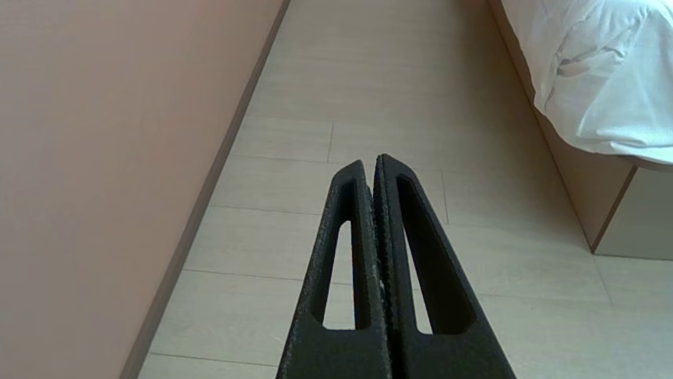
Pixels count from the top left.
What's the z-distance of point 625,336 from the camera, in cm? 93.2
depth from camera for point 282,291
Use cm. 98.4
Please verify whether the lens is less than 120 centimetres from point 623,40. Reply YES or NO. YES
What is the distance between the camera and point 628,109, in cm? 82.9
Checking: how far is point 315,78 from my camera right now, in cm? 163.0
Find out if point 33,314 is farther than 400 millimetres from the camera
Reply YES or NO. YES
